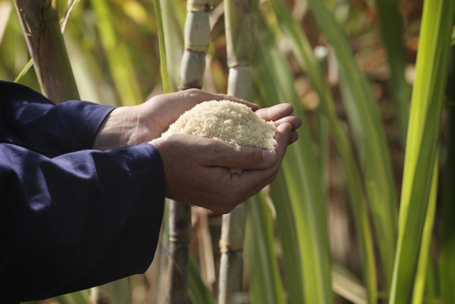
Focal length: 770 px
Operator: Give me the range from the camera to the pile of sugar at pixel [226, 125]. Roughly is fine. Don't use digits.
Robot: Seven hundred eleven millimetres.
